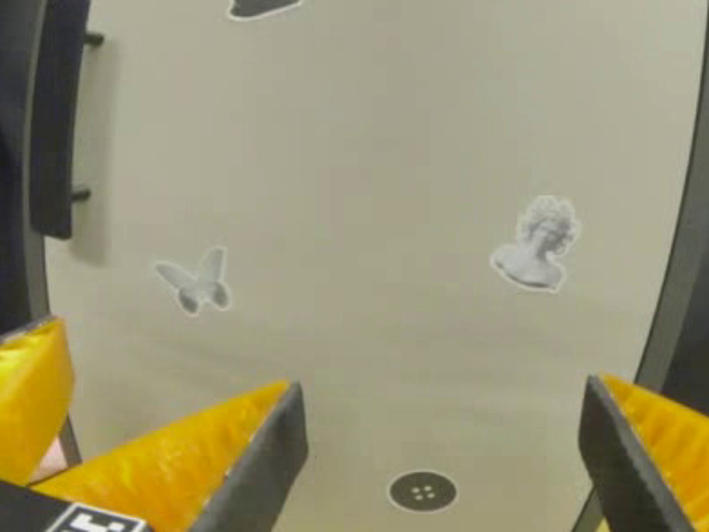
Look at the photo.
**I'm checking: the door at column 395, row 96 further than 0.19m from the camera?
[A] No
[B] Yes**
[B] Yes

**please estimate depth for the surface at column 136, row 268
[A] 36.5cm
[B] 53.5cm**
[A] 36.5cm

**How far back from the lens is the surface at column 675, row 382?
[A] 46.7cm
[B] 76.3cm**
[B] 76.3cm

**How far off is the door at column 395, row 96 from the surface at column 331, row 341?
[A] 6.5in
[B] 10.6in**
[A] 6.5in

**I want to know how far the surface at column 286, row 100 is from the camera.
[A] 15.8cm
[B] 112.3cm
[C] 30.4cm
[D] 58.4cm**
[C] 30.4cm

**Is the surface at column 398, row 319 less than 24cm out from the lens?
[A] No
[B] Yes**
[A] No

